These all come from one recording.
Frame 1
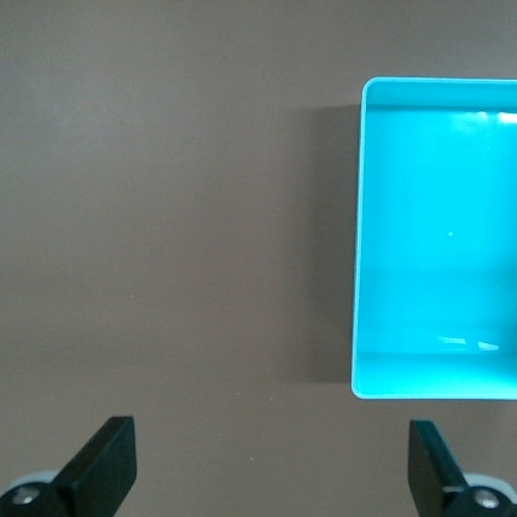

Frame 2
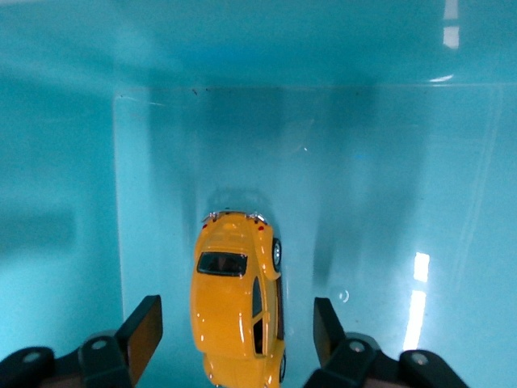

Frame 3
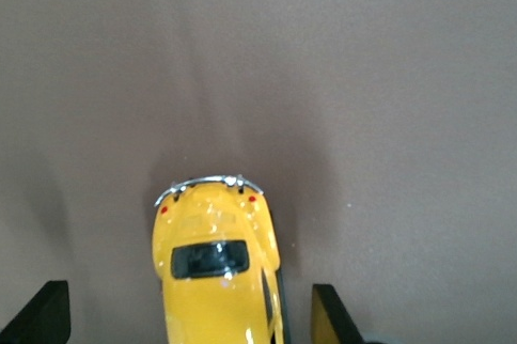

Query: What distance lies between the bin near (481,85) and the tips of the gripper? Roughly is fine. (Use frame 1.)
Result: around 397 mm
